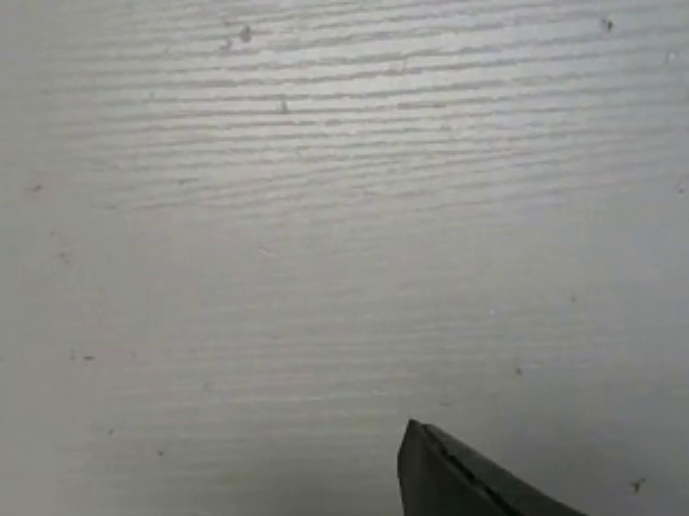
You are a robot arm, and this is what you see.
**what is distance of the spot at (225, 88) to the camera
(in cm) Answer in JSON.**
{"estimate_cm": 24.4}

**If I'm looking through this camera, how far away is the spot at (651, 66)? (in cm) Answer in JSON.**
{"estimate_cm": 23.0}

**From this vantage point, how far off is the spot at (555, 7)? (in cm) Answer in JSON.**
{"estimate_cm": 23.3}

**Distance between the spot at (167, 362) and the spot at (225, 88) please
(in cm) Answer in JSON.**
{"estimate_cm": 7.8}

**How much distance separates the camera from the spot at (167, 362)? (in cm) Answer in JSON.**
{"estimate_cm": 24.8}

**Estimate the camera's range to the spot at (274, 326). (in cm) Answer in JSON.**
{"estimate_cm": 24.4}

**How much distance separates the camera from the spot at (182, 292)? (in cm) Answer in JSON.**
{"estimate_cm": 24.7}

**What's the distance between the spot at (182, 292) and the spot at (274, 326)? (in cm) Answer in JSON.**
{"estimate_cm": 2.8}

